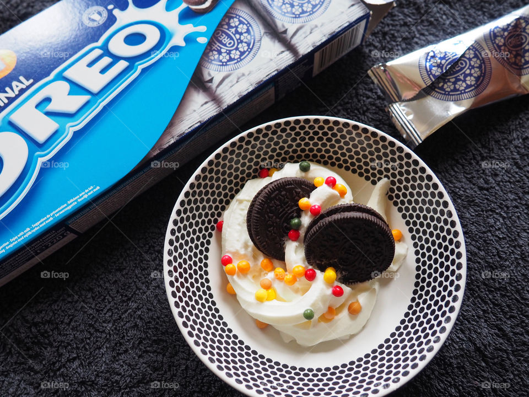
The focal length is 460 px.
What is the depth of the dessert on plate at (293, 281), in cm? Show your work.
Edge pixels: (304, 160), (304, 346)
True size ≈ 9.5 cm
Size in the image = 346 - 160 = 186 px
Distance = focal length · true size / size in the image = 460 · 9.5 / 186 = 23.5 cm
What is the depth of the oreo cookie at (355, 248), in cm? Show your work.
Edge pixels: (304, 248), (395, 248)
True size ≈ 4.5 cm
Size in the image = 395 - 304 = 91 px
Distance = focal length · true size / size in the image = 460 · 4.5 / 91 = 22.7 cm
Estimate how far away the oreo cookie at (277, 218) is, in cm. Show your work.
Edge pixels: (297, 177), (264, 254)
True size ≈ 4.3 cm
Size in the image = √((297 - 264)² + (254 - 177)²) = 84 px
Distance = focal length · true size / size in the image = 460 · 4.3 / 84 = 23.5 cm
